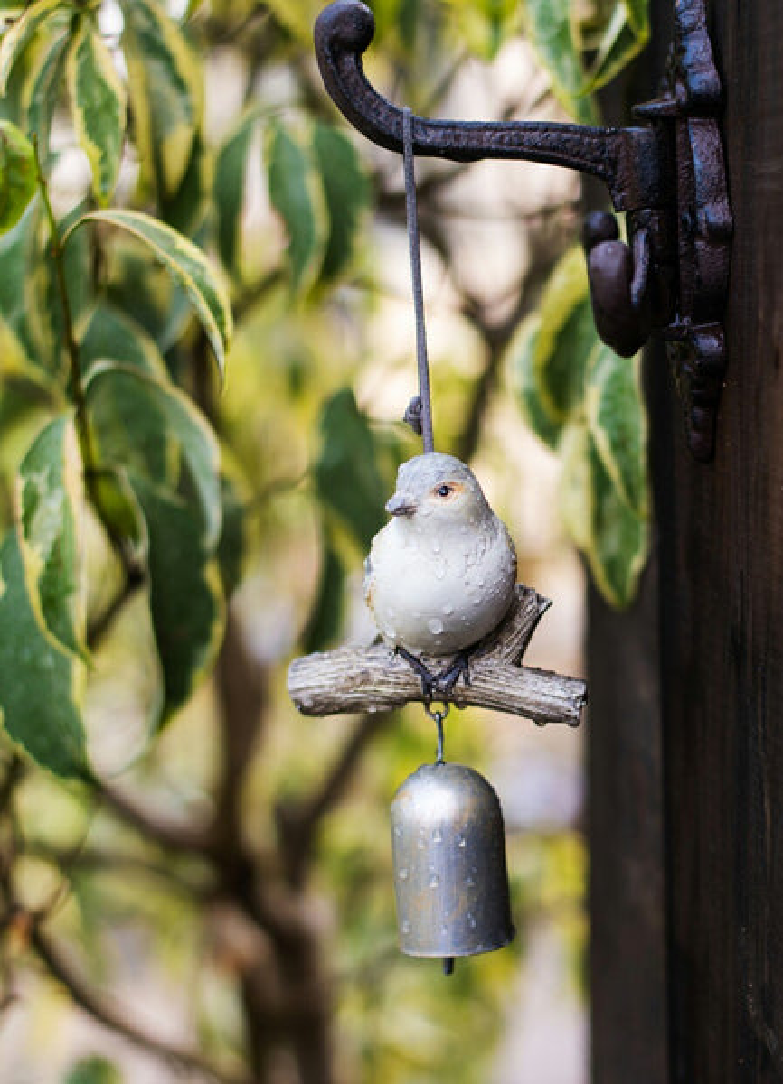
In this image, the depth of the green leaf at (170, 512) is roughly 72.5 cm.
The hanging cord at (411, 212) sits 55.0 cm from the camera.
In this image, the depth of the silver bell at (449, 864) is roughly 57.7 cm.
